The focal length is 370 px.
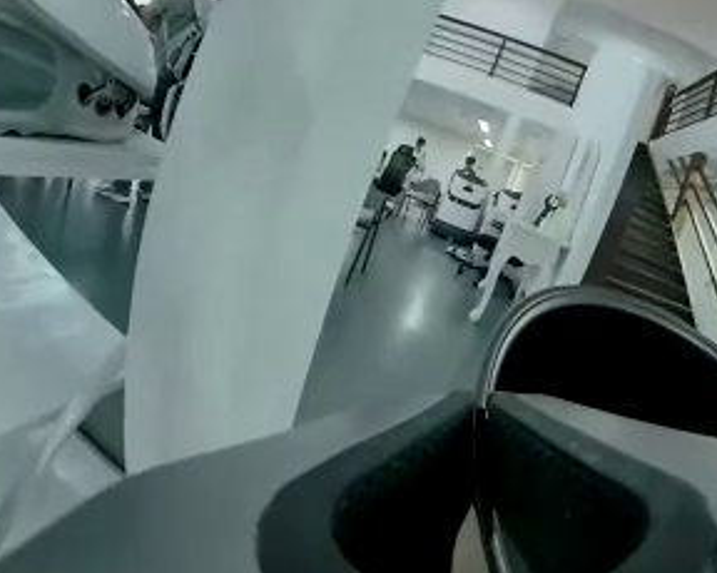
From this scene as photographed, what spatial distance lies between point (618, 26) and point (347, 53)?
647.6 cm

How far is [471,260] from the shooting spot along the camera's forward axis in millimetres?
3883

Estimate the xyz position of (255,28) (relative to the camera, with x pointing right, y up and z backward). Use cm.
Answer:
(-14.3, 30.2, -40.0)

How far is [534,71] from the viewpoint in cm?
466.6

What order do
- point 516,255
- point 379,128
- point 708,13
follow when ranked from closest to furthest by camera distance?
point 379,128, point 516,255, point 708,13

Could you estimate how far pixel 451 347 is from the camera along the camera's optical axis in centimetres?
219.4

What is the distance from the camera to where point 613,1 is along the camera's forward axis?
3.710 meters

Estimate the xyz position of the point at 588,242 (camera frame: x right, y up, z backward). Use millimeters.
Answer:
(1408, 235, -2009)

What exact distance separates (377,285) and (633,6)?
5.709 meters

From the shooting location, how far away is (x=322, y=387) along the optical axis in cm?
158.5

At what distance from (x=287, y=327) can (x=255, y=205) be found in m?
0.229

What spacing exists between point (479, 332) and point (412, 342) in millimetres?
611

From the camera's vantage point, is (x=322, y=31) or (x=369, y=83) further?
(x=369, y=83)

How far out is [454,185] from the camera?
16.128 feet

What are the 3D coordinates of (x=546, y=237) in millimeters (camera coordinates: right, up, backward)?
(1257, 305, -2297)

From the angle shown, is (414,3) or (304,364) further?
(304,364)

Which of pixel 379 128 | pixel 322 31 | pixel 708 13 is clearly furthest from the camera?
pixel 708 13

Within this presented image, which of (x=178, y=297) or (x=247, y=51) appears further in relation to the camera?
(x=178, y=297)

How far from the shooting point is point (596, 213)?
6.389ft

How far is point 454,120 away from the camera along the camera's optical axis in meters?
5.293

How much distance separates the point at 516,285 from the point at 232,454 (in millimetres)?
3745

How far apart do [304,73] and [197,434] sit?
51.2 cm

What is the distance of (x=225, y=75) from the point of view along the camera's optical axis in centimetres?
42.7
